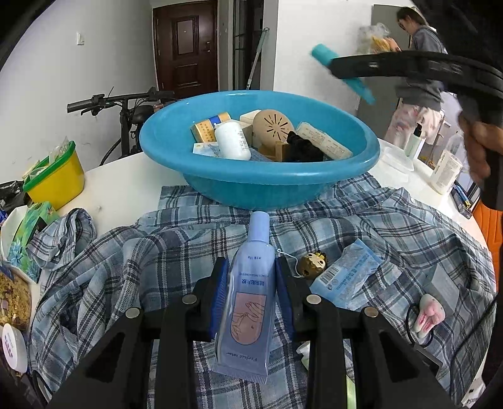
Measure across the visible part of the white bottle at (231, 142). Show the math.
Actual size ≈ 3.8 cm
Opposite edges: (218, 147), (245, 138)
Size in the image = √((245 − 218)² + (147 − 138)²) = 28 px
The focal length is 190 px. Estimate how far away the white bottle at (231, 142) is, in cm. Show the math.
Distance = focal length × actual size / size in the image = 190 × 3.8 / 28 = 25.8 cm
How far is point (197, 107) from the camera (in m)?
0.323
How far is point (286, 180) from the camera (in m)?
0.139
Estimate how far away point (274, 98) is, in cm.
36.3
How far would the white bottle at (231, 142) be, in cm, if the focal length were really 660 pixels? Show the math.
Distance = focal length × actual size / size in the image = 660 × 3.8 / 28 = 89.6 cm
